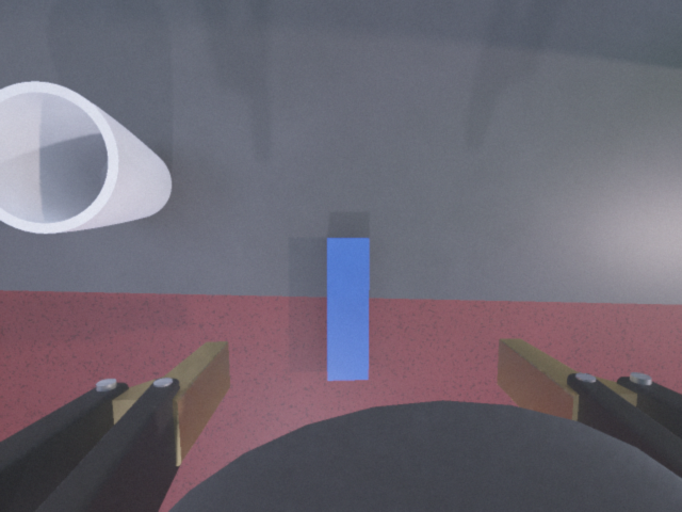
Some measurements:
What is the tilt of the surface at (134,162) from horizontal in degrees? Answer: 85
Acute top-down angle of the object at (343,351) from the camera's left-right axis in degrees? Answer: 90
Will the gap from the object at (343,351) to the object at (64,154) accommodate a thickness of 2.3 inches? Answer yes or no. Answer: yes
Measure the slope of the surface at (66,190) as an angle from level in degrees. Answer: 82
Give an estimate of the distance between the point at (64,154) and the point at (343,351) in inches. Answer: 7.7
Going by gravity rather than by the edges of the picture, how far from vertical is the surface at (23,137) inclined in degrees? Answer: 6
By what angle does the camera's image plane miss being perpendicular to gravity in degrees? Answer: 5
